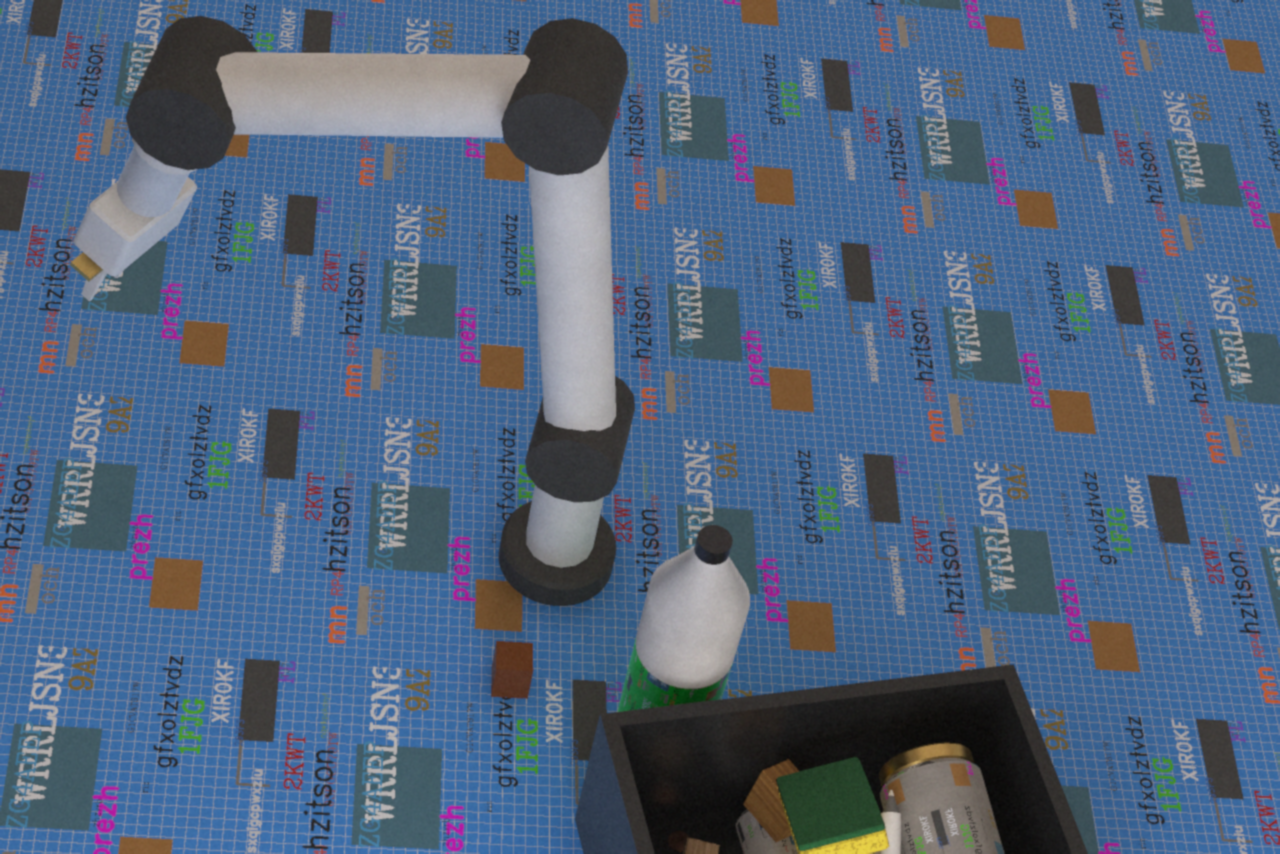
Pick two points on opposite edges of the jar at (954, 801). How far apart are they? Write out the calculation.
Real size ≈ 7.6 cm
Endpoints: (901, 817), (986, 792)
Size in the image = √((986 − 901)² + (817 − 792)²) = 89 px
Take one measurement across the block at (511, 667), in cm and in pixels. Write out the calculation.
Real size ≈ 5.3 cm
Endpoints: (510, 697), (513, 642)
Size in the image = √((513 − 510)² + (697 − 642)²) = 55 px
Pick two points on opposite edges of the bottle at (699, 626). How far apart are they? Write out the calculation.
Real size ≈ 8.6 cm
Endpoints: (642, 612), (740, 636)
Size in the image = √((740 − 642)² + (636 − 612)²) = 101 px
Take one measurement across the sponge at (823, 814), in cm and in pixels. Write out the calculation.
Real size ≈ 7.5 cm
Endpoints: (788, 824), (875, 801)
Size in the image = √((875 − 788)² + (824 − 801)²) = 90 px
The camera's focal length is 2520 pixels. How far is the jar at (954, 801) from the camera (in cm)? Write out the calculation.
Distance = focal length × real size ÷ size in the image = 2520 × 7.6 ÷ 89 = 215.2 cm
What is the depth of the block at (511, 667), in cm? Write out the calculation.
Distance = focal length × real size ÷ size in the image = 2520 × 5.3 ÷ 55 = 242.8 cm
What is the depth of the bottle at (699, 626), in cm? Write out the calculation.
Distance = focal length × real size ÷ size in the image = 2520 × 8.6 ÷ 101 = 214.6 cm
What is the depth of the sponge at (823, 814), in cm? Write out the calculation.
Distance = focal length × real size ÷ size in the image = 2520 × 7.5 ÷ 90 = 210.0 cm
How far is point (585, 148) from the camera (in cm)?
197.9
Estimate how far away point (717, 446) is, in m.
2.576
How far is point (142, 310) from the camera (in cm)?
258.0
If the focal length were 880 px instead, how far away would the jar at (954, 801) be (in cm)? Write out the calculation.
Distance = focal length × real size ÷ size in the image = 880 × 7.6 ÷ 89 = 75.1 cm
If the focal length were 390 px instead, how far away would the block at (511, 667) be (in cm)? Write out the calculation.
Distance = focal length × real size ÷ size in the image = 390 × 5.3 ÷ 55 = 37.6 cm
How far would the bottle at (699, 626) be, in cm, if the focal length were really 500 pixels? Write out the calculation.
Distance = focal length × real size ÷ size in the image = 500 × 8.6 ÷ 101 = 42.6 cm
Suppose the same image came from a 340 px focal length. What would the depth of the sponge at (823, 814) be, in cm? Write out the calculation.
Distance = focal length × real size ÷ size in the image = 340 × 7.5 ÷ 90 = 28.3 cm
